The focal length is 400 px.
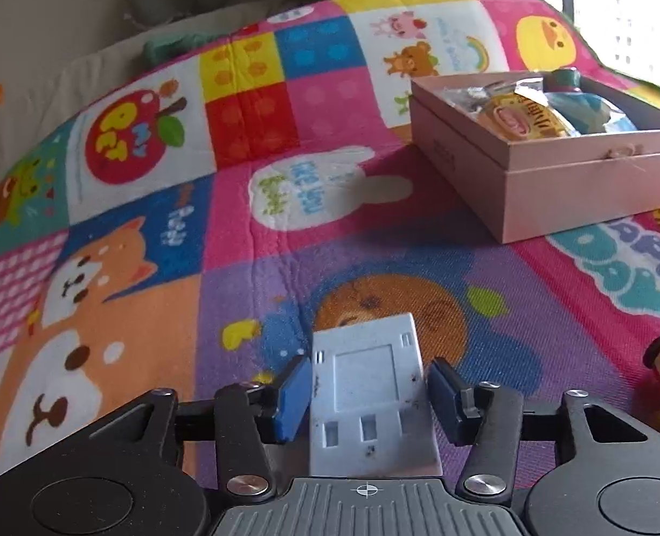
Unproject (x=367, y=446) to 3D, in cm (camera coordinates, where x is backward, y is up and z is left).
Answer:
(-11.5, -5.5, -1.1)

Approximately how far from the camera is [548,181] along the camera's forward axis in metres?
0.215

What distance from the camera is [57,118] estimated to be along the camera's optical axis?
900 millimetres

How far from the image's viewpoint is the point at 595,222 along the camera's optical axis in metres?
0.238

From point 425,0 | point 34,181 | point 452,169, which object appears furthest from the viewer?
point 425,0

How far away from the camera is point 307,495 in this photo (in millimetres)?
59

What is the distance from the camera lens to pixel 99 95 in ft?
2.976

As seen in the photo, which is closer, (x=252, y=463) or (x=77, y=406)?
(x=252, y=463)

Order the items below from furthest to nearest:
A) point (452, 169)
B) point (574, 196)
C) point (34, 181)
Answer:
1. point (34, 181)
2. point (452, 169)
3. point (574, 196)

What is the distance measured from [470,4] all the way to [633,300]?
489 mm

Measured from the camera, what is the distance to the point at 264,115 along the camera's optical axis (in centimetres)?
43.9

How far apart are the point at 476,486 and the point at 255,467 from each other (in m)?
0.040

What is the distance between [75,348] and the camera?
236 millimetres

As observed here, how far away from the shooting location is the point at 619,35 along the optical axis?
1686mm

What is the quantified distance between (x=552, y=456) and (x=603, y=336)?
0.077 metres

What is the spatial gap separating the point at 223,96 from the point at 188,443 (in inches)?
15.51

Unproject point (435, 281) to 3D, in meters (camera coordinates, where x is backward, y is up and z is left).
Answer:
(-0.227, -0.008, -0.061)

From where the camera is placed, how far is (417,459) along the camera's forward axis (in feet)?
0.351

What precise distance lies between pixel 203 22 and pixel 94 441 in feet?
3.718

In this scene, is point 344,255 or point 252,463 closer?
point 252,463

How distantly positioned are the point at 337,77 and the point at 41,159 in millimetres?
415

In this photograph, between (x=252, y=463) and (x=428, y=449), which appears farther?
(x=428, y=449)

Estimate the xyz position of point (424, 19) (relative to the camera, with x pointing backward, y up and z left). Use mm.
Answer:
(-454, 334, -119)
